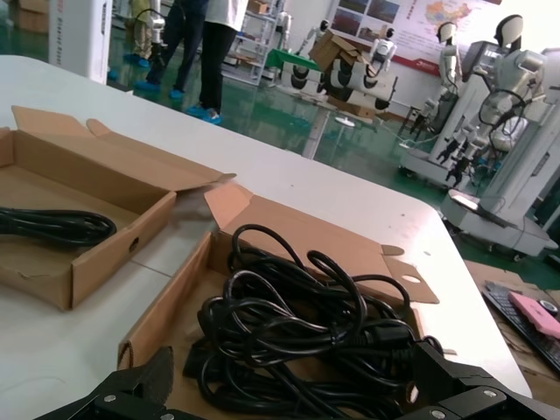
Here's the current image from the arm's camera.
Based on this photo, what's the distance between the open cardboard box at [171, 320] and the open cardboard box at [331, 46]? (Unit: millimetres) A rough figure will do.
1597
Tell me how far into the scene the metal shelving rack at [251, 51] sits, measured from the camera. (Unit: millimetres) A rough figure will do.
4102
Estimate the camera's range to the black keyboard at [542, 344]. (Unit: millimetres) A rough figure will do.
850
